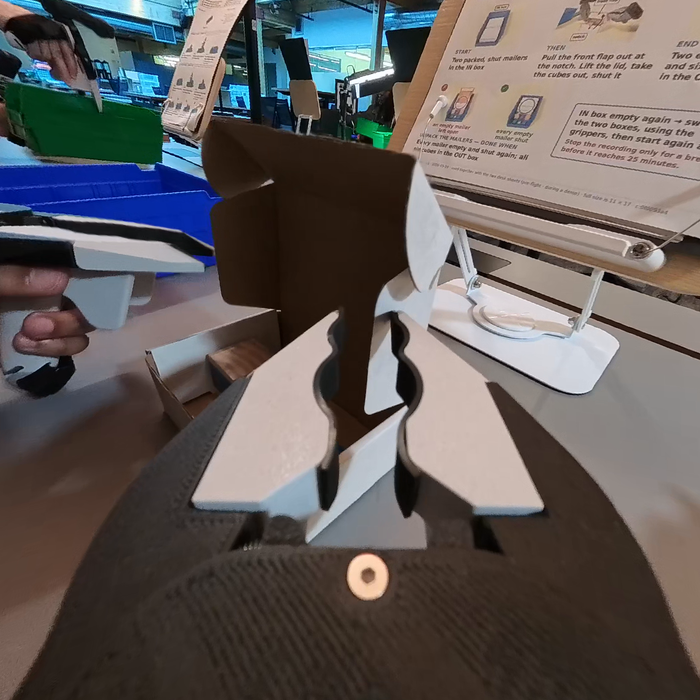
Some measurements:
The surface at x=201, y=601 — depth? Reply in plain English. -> That's 4.9 centimeters.
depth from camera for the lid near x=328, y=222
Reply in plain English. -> Roughly 18.1 centimeters from the viewpoint.
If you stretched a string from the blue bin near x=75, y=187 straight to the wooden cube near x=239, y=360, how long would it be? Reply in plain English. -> I'd say 45.2 centimeters.
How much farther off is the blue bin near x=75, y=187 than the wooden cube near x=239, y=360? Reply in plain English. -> Just about 23.9 centimeters.
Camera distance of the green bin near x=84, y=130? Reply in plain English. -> The camera is 79.6 centimeters from the green bin near x=84, y=130.
